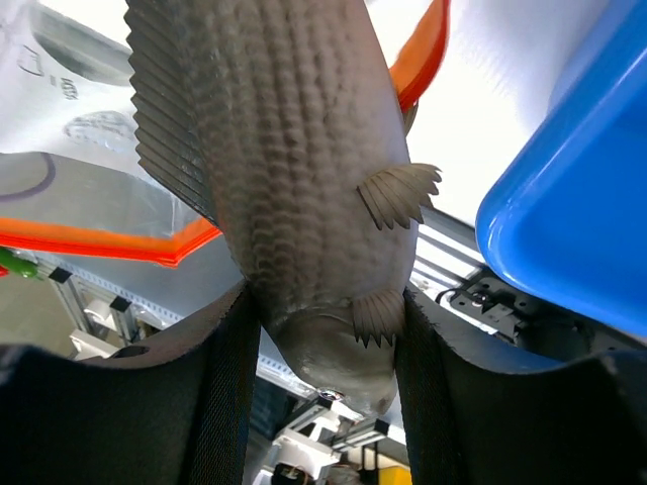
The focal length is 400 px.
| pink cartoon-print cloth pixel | Not in frame. |
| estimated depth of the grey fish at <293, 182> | 102 mm. |
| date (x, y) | Not in frame. |
